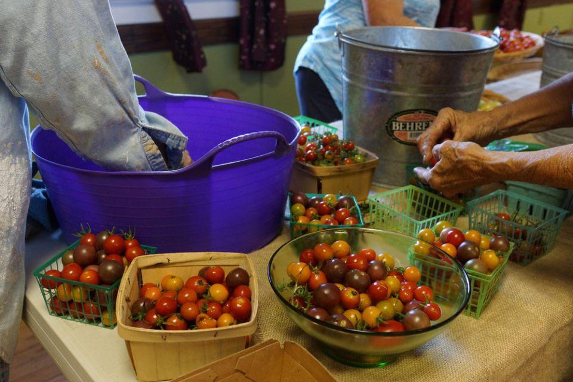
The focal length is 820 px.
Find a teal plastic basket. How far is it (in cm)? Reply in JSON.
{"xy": [410, 210], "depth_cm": 140.5}
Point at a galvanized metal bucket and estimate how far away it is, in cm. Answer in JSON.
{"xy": [406, 88], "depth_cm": 145.3}
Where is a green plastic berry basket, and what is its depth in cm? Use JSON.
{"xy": [79, 303], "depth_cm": 114.1}
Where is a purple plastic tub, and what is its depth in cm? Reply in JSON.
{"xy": [189, 193], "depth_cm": 117.1}
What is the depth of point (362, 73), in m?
1.491
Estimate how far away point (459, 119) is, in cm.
144.8
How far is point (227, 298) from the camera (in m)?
1.100
